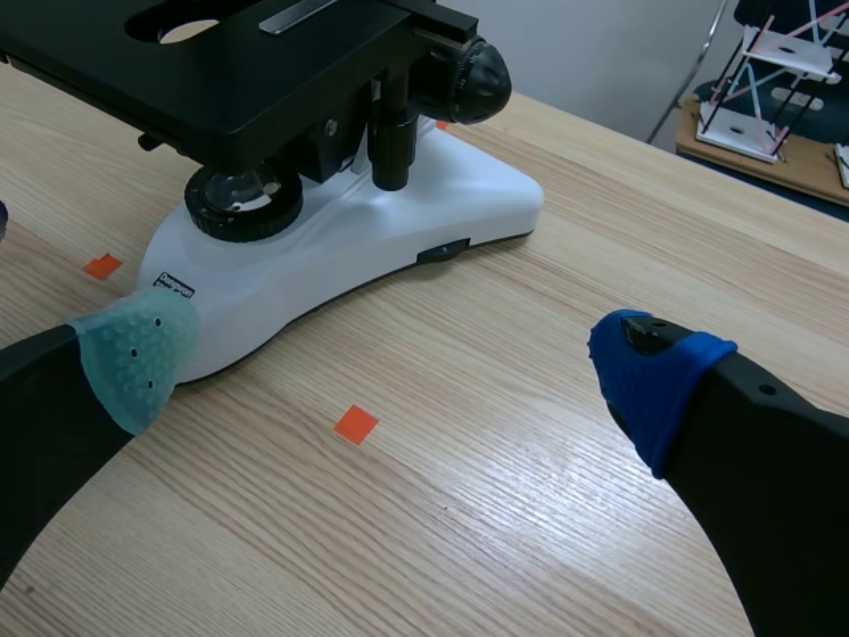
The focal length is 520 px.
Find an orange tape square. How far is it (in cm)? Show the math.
Position in the image: (354, 425)
Edge pixels: (344, 438), (366, 411)
Apparent size = sqrt((366 - 344)**2 + (438 - 411)**2) = 35 px
Real size ~ 2.0 cm
Depth = focal length * real size / apparent size = 520 * 2.0 / 35 = 29.7 cm
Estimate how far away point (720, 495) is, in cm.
8.2
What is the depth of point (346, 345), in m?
0.341
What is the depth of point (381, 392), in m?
0.324
